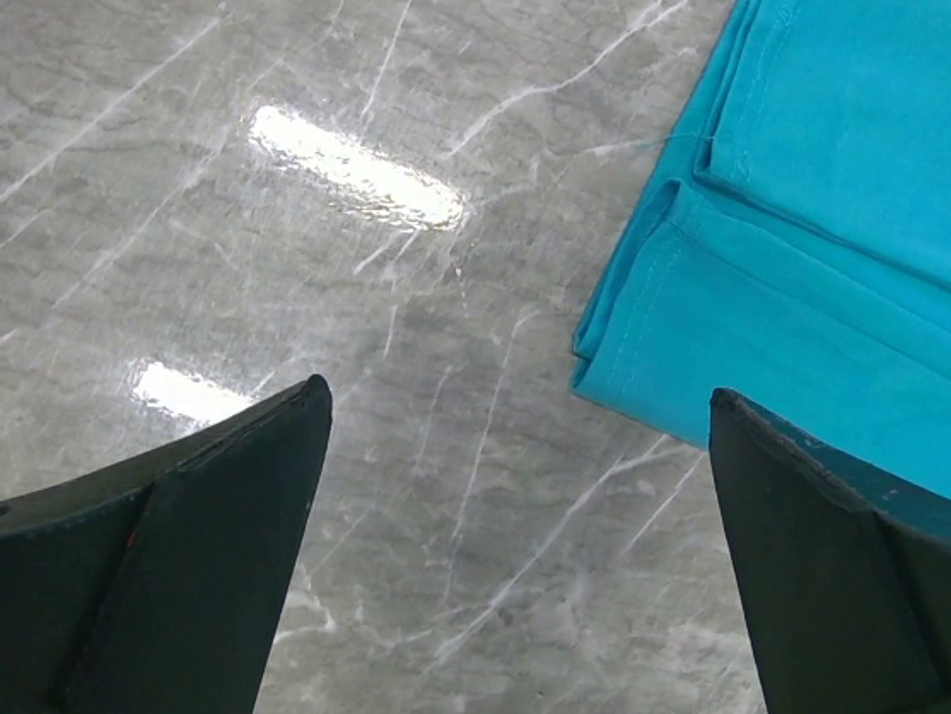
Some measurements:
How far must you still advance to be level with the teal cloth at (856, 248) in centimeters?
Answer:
The teal cloth is 13.0 cm ahead.
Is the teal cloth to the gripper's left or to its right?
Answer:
Hmm, right.
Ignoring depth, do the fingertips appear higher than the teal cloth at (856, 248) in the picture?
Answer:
No.
